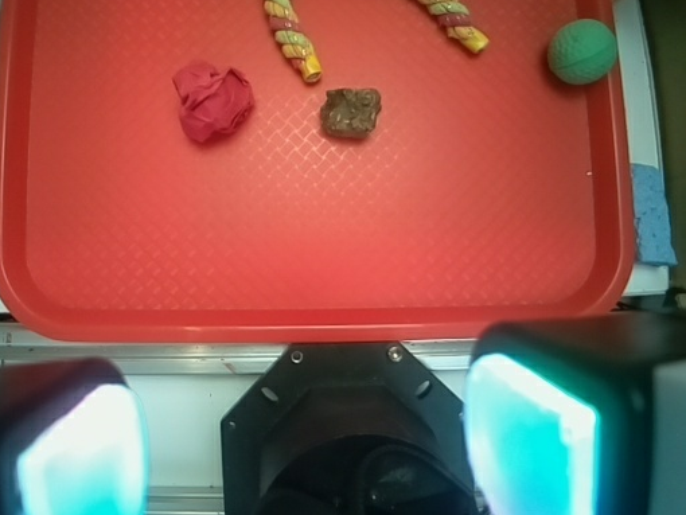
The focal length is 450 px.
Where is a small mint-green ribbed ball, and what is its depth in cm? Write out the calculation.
Pixel: (581, 51)
Edge pixels: (548, 52), (616, 52)
Apparent size = 616 − 548 = 68 px
True size ≈ 4.1 cm
Distance = focal length × true size / apparent size = 450 × 4.1 / 68 = 27.1 cm
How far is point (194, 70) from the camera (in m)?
0.262
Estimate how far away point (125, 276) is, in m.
0.282
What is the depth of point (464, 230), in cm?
28.7
